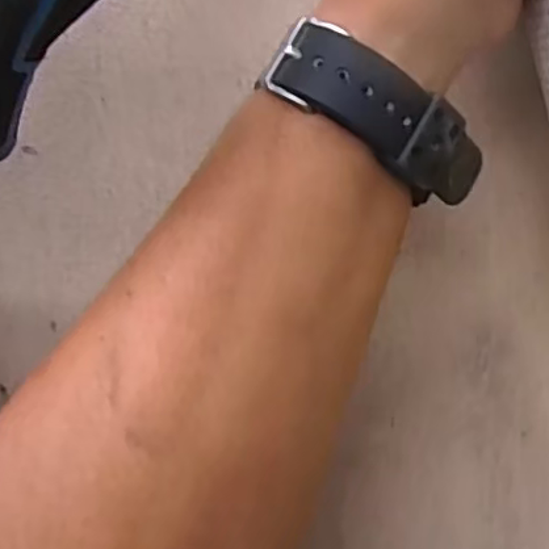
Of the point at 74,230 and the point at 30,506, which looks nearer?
the point at 30,506

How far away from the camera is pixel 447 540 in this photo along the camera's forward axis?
0.32 m

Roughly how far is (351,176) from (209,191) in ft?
0.13

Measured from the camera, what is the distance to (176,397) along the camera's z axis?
7.42 inches

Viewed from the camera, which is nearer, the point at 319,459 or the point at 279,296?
the point at 279,296

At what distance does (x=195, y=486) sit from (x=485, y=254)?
16.0 cm

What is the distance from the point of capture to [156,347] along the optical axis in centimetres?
19.1

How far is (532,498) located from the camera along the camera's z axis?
1.039 feet

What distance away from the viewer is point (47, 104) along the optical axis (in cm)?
27.3

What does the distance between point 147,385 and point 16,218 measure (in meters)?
0.12

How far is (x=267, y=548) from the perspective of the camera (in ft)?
0.68

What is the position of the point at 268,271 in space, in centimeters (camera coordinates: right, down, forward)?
(-0.1, -0.1, 19.5)

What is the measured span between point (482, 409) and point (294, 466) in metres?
0.13

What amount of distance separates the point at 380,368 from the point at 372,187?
0.368 ft

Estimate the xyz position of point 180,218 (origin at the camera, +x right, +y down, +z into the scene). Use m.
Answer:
(-0.025, -0.016, 0.203)

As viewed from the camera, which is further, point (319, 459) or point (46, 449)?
point (319, 459)

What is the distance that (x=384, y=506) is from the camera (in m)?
0.31

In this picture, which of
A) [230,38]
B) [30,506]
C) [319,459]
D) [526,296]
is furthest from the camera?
[526,296]

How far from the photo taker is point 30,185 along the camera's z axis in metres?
0.28

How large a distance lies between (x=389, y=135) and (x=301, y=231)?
0.04 meters

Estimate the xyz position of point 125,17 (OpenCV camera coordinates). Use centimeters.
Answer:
(-5.5, -9.5, 26.7)

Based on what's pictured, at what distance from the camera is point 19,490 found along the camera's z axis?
18.7 cm

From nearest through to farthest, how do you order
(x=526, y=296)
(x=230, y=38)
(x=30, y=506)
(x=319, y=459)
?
(x=30, y=506), (x=319, y=459), (x=230, y=38), (x=526, y=296)
